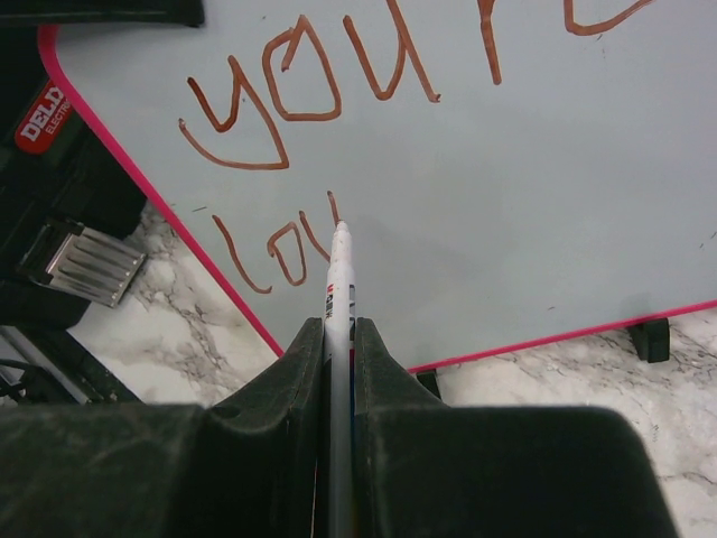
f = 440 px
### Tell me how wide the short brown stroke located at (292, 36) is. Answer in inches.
Maybe 1.1 in.

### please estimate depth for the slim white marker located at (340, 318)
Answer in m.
0.138 m or so.

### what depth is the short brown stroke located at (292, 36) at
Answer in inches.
The camera is 7.0 in from the short brown stroke located at (292, 36).

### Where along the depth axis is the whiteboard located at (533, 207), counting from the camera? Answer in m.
It's about 0.230 m away.

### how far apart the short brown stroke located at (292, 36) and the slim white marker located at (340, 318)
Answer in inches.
About 4.7 in, straight-line.

